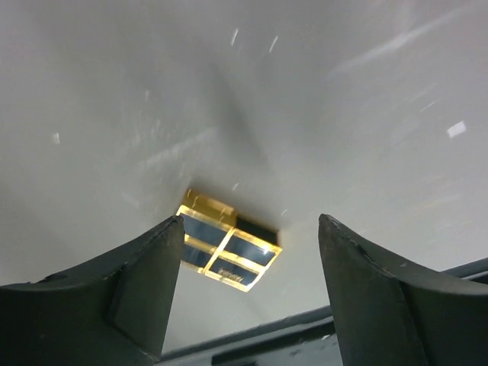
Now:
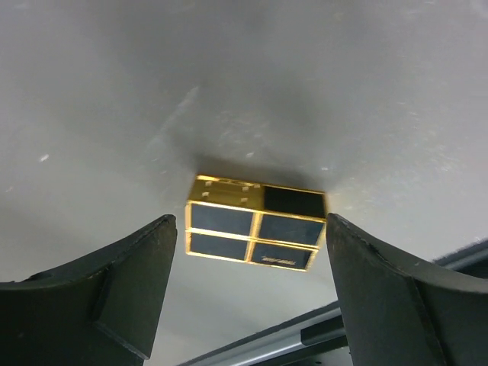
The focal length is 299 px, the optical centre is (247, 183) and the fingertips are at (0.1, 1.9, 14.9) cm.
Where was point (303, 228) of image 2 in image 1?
[259, 252]
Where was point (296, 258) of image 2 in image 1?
[245, 275]
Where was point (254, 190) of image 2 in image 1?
[229, 213]
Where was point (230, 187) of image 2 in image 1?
[213, 204]
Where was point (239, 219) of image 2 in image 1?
[215, 232]
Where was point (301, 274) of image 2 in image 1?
[235, 296]
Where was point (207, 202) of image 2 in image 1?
[196, 211]
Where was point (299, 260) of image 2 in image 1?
[247, 278]
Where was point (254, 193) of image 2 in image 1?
[229, 215]
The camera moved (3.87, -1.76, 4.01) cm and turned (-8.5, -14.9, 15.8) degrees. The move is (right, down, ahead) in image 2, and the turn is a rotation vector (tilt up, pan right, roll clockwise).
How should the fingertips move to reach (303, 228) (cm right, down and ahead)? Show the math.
Match in image 1: (259, 252)
Lens distortion: small
Corrected for the turn = (259, 252) rotated by (8.5, 14.9, -15.8) degrees = (351, 192)
Shift in x = 351 - 303 = 48 px
Pixels from centre = 351 - 247 = 104 px
Depth = (focal length * move right - pixels from centre * move ahead) / shift = (299 * 3.87 - 104 * 4.01) / 48 = (1157.13 - 417.04) / 48 = 740.09 / 48 = 15.4 cm
Right of the camera = (x - centre x) * depth / focal length = (303 - 247) * 15.4 / 299 = 2.9 cm
Down from the camera = (y - centre y) * depth / focal length = (228 - 183) * 15.4 / 299 = 2.3 cm
Offset = (right, down, depth) - fingertips = (2.9, 2.3, 15.4) - (0.1, 1.9, 14.9) = (2.8, 0.4, 0.5) cm
Between the fingers? maybe
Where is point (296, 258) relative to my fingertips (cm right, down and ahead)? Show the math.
Match in image 1: (245, 275)
Lens distortion: small
Corrected for the turn = (245, 275) rotated by (8.5, 14.9, -15.8) degrees = (342, 218)
Shift in x = 342 - 296 = 46 px
Pixels from centre = 342 - 247 = 95 px
Depth = (focal length * move right - pixels from centre * move ahead) / shift = (299 * 3.87 - 95 * 4.01) / 46 = (1157.13 - 380.95) / 46 = 776.18 / 46 = 16.9 cm
Right of the camera = (x - centre x) * depth / focal length = (296 - 247) * 16.9 / 299 = 2.8 cm
Down from the camera = (y - centre y) * depth / focal length = (258 - 183) * 16.9 / 299 = 4.2 cm
Offset = (right, down, depth) - fingertips = (2.8, 4.2, 16.9) - (0.1, 1.9, 14.9) = (2.7, 2.3, 2.0) cm
Between the fingers? no
